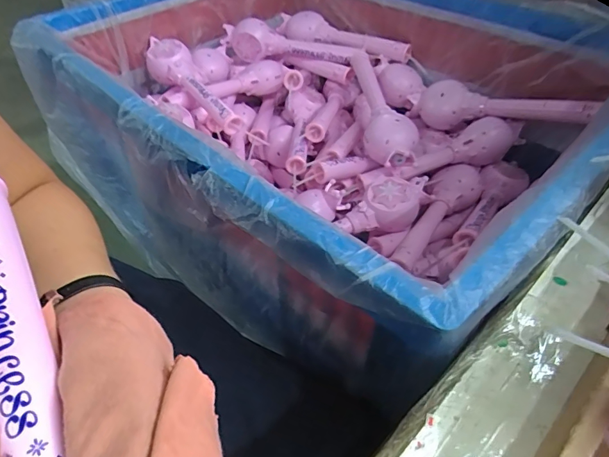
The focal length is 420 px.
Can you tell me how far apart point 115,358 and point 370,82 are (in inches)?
28.97

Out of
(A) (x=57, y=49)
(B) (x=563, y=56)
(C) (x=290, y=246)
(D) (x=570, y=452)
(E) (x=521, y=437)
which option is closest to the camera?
(D) (x=570, y=452)

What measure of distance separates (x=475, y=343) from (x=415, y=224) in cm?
41.3

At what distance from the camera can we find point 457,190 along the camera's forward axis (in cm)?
72.6

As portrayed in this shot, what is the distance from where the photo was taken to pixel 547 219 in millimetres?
355

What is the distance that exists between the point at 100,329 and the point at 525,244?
306 millimetres

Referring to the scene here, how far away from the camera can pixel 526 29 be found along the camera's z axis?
0.719 metres

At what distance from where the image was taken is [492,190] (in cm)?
74.7

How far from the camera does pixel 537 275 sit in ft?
1.141

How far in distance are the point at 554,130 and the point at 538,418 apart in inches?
23.42

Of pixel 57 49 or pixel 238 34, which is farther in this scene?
pixel 238 34

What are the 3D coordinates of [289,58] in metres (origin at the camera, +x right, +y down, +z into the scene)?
(-0.034, -0.362, 0.903)

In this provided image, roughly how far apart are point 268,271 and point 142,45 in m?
0.612

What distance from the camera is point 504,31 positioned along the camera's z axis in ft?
2.336

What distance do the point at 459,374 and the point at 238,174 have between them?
0.245m

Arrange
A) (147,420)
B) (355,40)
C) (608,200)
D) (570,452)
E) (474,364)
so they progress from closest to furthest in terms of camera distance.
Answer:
(147,420)
(570,452)
(474,364)
(608,200)
(355,40)

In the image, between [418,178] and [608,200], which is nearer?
[608,200]

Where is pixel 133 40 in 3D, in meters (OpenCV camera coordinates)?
(-0.330, -0.363, 0.796)

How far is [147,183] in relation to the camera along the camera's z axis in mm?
502

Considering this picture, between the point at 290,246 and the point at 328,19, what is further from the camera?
the point at 328,19

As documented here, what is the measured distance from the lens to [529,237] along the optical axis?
1.118 ft

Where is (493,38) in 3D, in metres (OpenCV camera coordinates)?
(0.317, -0.320, 0.733)

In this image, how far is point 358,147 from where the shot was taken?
2.767 ft
